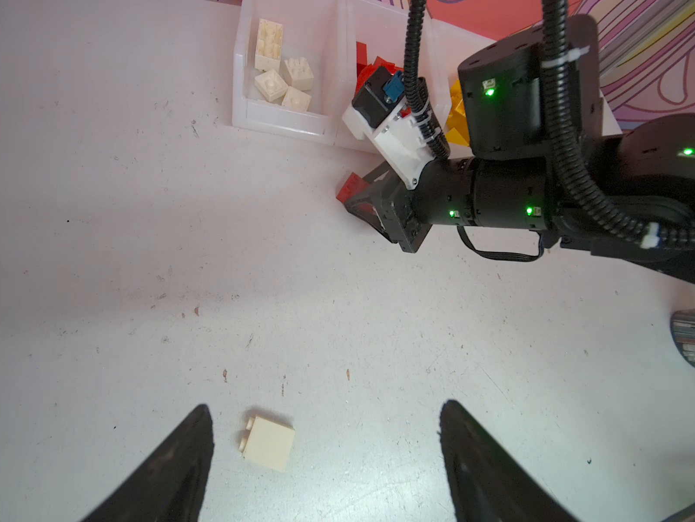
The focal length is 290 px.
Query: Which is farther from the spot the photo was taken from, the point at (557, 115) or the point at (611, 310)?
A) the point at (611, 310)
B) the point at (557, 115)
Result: A)
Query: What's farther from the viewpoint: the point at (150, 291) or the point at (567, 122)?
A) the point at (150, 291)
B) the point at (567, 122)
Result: A)
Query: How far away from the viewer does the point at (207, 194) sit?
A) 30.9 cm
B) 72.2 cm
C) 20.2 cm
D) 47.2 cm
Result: A)
